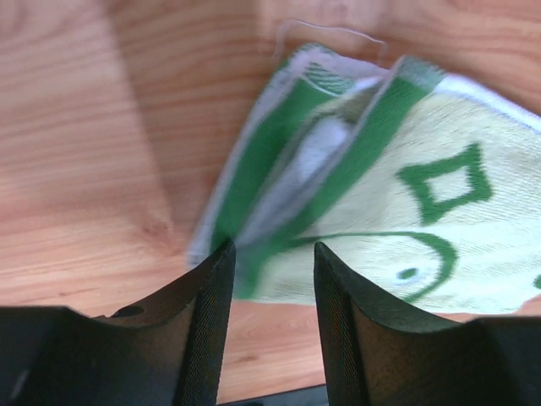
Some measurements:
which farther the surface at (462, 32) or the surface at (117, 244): the surface at (117, 244)
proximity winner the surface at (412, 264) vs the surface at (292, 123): the surface at (292, 123)
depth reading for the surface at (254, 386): 33.0cm
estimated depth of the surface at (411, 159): 13.1cm
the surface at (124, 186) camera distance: 12.7cm
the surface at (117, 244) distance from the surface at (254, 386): 24.9cm
